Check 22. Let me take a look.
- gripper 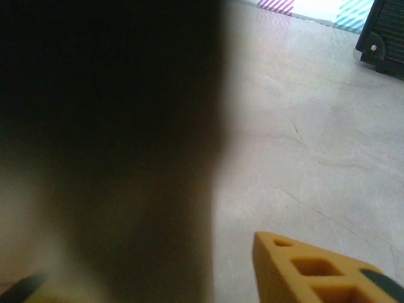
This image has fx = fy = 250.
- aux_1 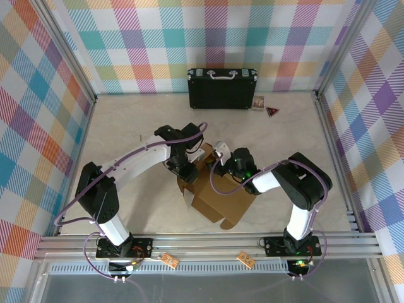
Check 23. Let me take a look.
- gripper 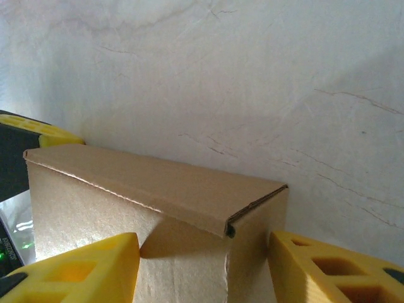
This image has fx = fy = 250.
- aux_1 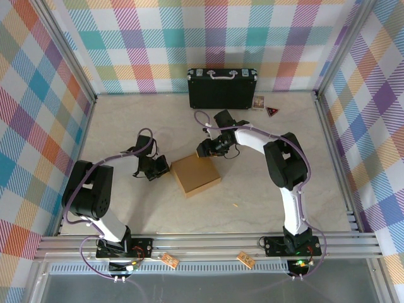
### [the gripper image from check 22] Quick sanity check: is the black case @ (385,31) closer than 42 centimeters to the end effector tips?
Yes.

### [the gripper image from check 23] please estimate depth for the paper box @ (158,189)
It's 9.9 centimeters away.

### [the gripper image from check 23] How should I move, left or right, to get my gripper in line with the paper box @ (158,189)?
Left!

